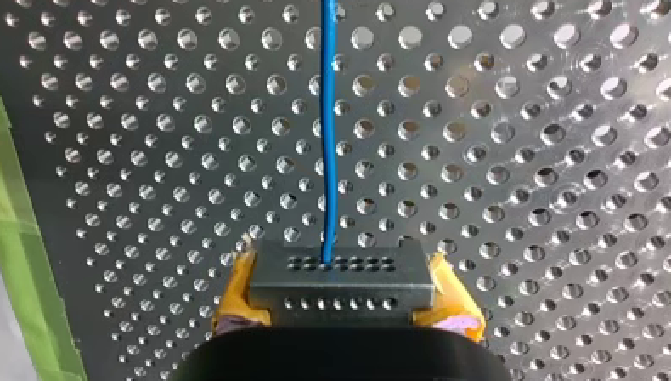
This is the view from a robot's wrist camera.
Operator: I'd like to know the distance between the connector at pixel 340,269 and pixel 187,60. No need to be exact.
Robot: 16 centimetres
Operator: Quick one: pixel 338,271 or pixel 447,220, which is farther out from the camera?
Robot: pixel 447,220
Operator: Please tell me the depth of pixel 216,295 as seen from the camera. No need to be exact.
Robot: 30 centimetres
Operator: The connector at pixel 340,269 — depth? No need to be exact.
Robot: 12 centimetres
